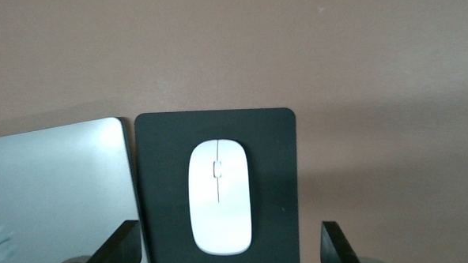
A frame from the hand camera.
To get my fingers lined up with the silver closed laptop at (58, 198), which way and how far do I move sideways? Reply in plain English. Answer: Just about 18.3cm left.
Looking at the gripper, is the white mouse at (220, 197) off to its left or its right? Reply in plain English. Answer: Left.
